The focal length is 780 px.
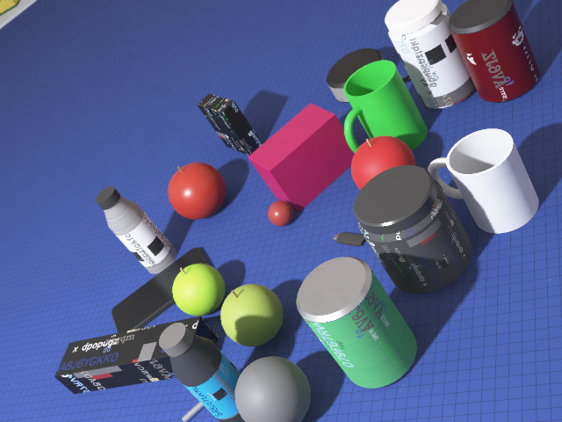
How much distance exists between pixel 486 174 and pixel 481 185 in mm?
13

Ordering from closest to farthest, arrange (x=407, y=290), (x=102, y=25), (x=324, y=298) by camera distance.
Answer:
(x=324, y=298)
(x=407, y=290)
(x=102, y=25)

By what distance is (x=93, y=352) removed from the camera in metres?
0.922

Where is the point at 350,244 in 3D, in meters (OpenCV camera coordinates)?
(0.079, 0.038, 0.887)

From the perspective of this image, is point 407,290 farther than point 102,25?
No

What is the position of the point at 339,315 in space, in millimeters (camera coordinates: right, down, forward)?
(49, 88, 663)

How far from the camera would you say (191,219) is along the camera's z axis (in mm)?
1068

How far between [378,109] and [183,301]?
1.040 feet

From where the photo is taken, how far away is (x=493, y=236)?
79.0 cm

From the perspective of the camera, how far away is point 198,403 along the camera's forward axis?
2.695ft

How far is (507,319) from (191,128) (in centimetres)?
72.4

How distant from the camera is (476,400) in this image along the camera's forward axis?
668mm

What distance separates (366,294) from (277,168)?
31.4 centimetres

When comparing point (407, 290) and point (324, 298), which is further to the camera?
point (407, 290)

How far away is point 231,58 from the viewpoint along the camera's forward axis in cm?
141.8

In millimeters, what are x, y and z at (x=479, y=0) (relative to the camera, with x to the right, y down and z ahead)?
(228, -242, 905)

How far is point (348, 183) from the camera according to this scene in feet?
3.198

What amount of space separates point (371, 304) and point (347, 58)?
21.40 inches

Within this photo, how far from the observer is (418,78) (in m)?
0.960

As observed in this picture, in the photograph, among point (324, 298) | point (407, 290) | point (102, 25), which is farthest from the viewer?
point (102, 25)

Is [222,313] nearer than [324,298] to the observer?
No

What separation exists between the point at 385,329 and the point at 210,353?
16.9cm

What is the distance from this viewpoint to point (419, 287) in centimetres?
77.0
